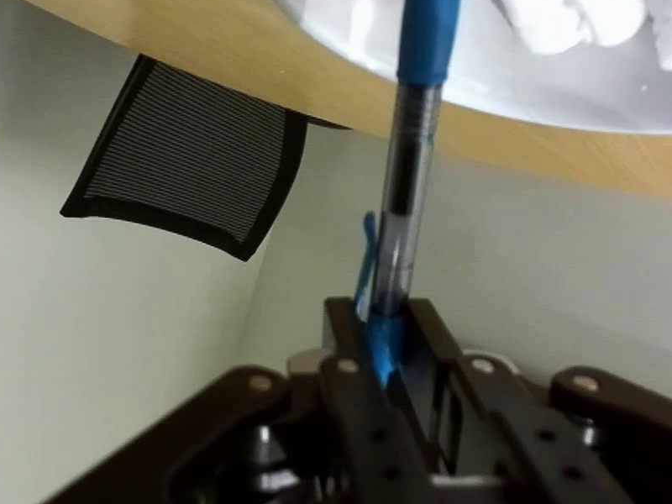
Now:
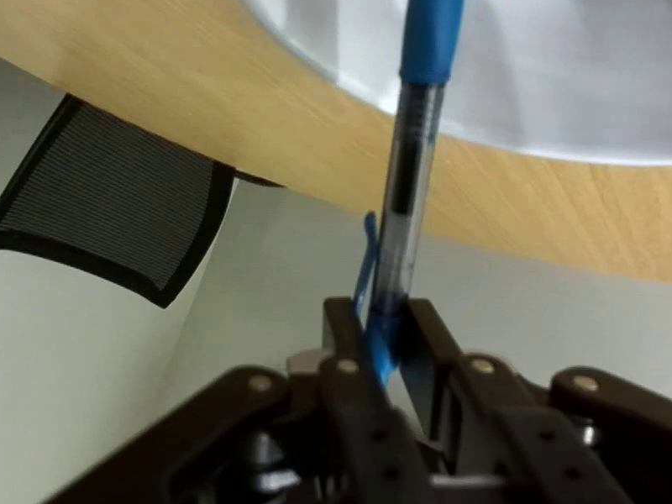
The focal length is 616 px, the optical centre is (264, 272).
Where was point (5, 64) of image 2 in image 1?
[69, 26]
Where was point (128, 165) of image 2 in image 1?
[203, 122]
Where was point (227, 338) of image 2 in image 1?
[304, 285]
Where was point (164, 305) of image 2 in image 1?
[245, 258]
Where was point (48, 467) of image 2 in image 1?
[142, 417]
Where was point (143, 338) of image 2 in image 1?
[221, 289]
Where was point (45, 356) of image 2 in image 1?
[131, 313]
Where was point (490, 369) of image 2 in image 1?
on the gripper
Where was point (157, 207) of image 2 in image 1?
[234, 161]
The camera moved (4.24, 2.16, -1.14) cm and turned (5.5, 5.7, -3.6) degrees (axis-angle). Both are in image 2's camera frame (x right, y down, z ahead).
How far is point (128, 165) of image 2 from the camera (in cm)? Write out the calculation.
In image 1: (203, 122)
Lens distortion: small
With the camera's turn undone = (203, 122) rotated by (-5.5, -5.7, 3.6) degrees = (150, 176)
Shift in x = 150 - 128 = 22 px
Pixels from centre = 150 - 264 = -114 px
Depth = (focal length × move right - pixels from centre × move ahead) / shift = (616 × 4.24 - (-114) × (-1.14)) / 22 = (2611.84 - 129.96) / 22 = 2481.88 / 22 = 112.8 cm
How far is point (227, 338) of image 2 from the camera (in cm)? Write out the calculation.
In image 1: (304, 285)
Lens distortion: small
With the camera's turn undone = (304, 285) rotated by (-5.5, -5.7, 3.6) degrees = (240, 345)
Shift in x = 240 - 227 = 13 px
Pixels from centre = 240 - 264 = -24 px
Depth = (focal length × move right - pixels from centre × move ahead) / shift = (616 × 4.24 - (-24) × (-1.14)) / 13 = (2611.84 - 27.36) / 13 = 2584.48 / 13 = 198.8 cm
